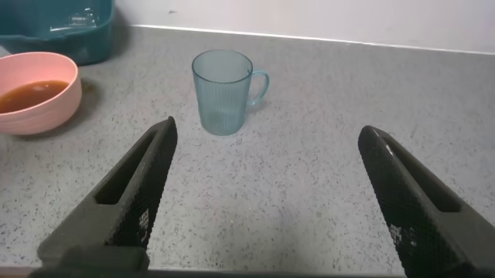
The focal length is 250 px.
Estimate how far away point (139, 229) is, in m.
0.081
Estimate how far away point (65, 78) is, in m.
0.408
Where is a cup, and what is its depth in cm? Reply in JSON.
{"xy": [224, 91], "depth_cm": 33.1}
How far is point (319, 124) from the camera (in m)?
0.441
